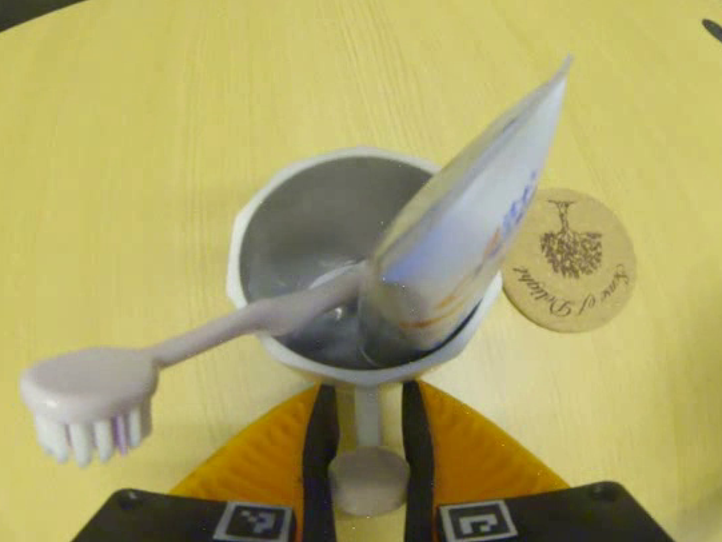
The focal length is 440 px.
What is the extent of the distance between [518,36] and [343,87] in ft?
0.599

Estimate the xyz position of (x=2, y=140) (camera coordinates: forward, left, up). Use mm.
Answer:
(266, 332, 116)

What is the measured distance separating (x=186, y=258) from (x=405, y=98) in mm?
204

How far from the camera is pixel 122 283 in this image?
0.242 meters

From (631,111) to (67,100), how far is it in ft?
1.652

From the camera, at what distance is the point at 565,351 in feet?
0.781

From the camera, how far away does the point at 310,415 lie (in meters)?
0.134

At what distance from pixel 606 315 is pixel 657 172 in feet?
0.477

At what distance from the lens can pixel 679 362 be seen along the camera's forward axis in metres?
0.231

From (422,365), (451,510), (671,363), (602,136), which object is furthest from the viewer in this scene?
(602,136)

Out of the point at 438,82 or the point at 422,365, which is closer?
the point at 422,365

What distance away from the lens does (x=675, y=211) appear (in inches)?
10.28

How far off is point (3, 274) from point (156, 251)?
0.459 feet

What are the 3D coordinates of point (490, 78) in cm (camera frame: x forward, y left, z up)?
(29.8, -10.7, 17.4)

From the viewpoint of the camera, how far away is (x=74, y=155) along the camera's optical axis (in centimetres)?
26.6

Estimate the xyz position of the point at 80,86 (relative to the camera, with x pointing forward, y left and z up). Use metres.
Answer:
(0.286, 0.257, 0.177)

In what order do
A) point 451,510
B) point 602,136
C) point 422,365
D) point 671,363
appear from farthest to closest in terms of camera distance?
point 602,136 > point 671,363 > point 422,365 > point 451,510

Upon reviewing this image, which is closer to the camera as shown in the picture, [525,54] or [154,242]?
[154,242]

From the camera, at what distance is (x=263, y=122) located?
28.0cm

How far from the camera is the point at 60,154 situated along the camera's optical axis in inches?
10.44

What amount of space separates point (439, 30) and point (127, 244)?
32.5cm

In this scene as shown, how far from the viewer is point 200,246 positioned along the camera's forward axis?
0.253 meters

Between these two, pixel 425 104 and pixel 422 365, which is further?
pixel 425 104
